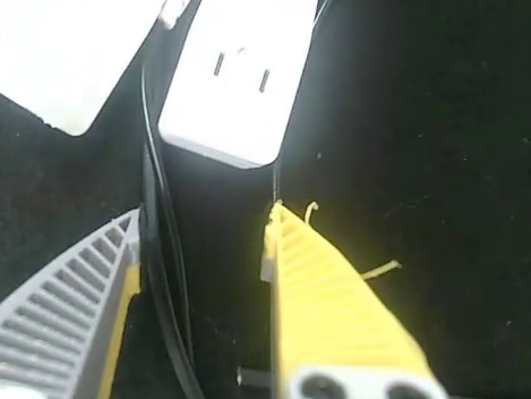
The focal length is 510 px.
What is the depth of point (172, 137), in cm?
12.9
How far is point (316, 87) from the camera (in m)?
0.153
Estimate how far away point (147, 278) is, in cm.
14.2
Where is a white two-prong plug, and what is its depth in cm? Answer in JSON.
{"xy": [228, 108], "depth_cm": 12.7}
